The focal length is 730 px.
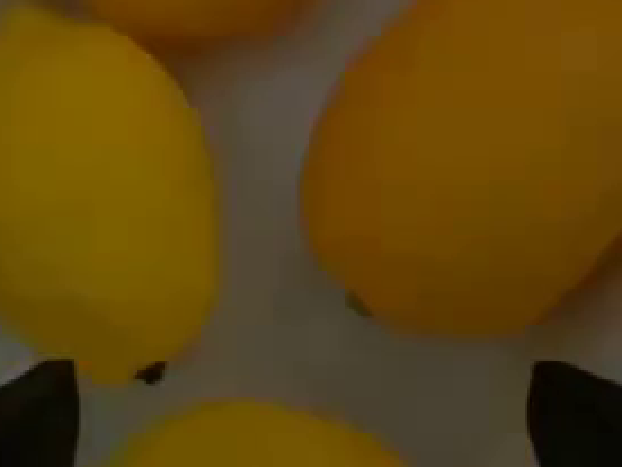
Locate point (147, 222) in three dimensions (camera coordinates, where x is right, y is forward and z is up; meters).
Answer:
(-0.028, 0.125, 0.002)

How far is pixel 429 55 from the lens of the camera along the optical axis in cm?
13.1

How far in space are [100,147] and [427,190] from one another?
0.182ft

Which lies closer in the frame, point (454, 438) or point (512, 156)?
point (512, 156)

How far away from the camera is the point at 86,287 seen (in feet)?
0.400

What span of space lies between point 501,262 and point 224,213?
0.066 meters

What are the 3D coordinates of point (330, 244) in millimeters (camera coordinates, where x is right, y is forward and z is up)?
(3, 134, -2)

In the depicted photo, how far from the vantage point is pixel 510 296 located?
0.132 metres

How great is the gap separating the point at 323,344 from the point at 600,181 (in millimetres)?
69

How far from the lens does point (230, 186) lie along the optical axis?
0.168 meters

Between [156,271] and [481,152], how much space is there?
58mm

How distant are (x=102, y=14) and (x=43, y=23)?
0.045 feet

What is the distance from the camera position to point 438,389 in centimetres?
16.9

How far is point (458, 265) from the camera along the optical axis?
0.127 m

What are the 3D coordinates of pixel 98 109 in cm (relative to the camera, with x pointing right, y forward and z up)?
(-3.7, 12.4, 2.1)

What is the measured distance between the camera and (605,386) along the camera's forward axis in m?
0.097

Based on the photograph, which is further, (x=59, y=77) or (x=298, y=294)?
(x=298, y=294)

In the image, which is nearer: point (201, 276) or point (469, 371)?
point (201, 276)

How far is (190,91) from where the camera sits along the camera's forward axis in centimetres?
16.9

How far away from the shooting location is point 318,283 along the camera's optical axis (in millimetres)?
169
